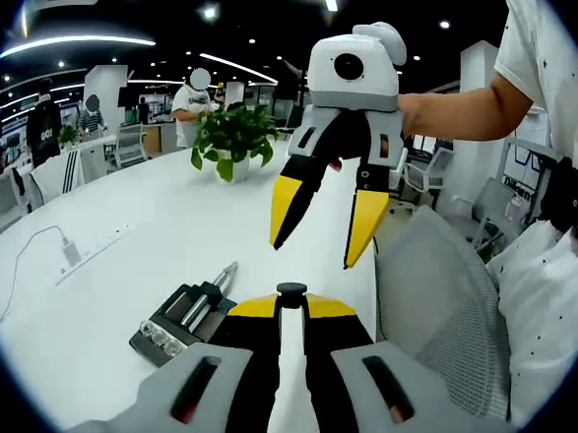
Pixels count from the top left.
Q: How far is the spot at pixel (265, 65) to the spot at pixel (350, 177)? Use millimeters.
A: The distance from the spot at pixel (265, 65) to the spot at pixel (350, 177) is 5689 mm.
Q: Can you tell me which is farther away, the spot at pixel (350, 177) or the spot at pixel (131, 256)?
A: Depth comparison of the spot at pixel (350, 177) and the spot at pixel (131, 256): the farther is the spot at pixel (350, 177).
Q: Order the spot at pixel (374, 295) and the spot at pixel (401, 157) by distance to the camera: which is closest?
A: Looking at the spot at pixel (374, 295) and the spot at pixel (401, 157), what sits nearer the lens is the spot at pixel (401, 157).
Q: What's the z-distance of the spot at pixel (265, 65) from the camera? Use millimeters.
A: From the viewpoint of this photo, the spot at pixel (265, 65) is 4816 mm away.
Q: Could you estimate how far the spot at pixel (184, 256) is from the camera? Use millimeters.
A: From where the picture was taken, the spot at pixel (184, 256) is about 388 mm away.
